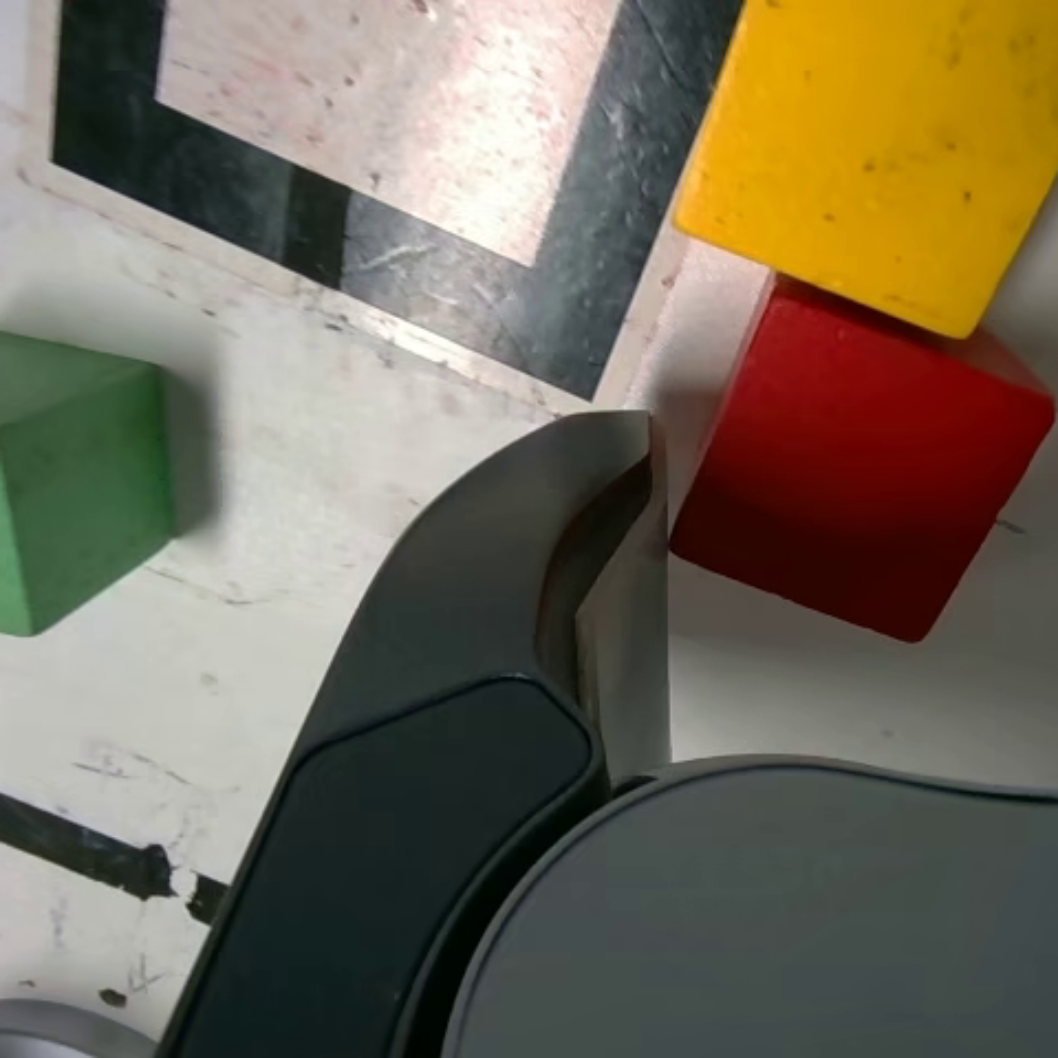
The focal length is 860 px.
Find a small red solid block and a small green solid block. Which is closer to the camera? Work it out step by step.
Small red solid block: pixel (862, 472), depth ≈ 11.0 cm
Small green solid block: pixel (36, 472), depth ≈ 14.5 cm
Depths: 11.0 < 14.5
Closer: small red solid block
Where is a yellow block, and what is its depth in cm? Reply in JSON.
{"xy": [907, 133], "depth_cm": 9.7}
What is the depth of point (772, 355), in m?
0.107
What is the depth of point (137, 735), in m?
0.214
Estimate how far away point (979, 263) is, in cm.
10.2
